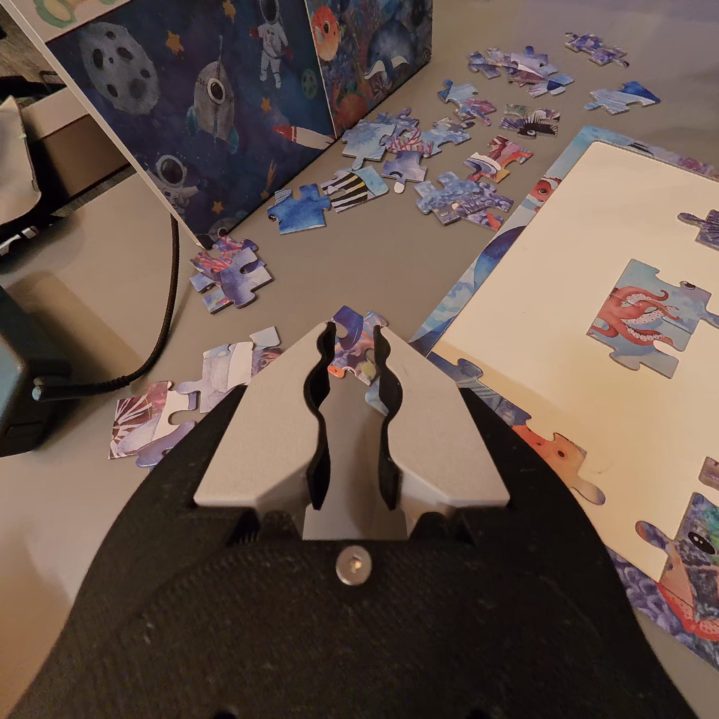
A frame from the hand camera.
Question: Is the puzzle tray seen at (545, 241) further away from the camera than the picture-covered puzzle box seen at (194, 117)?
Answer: Yes

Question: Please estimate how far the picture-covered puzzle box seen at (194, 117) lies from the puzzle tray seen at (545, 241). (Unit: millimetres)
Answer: 235 mm

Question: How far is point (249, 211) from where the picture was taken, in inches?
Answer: 9.1 in

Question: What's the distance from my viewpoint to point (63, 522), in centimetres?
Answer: 15.4 cm

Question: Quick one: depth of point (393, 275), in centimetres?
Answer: 20.5 cm

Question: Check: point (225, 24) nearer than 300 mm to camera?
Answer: Yes

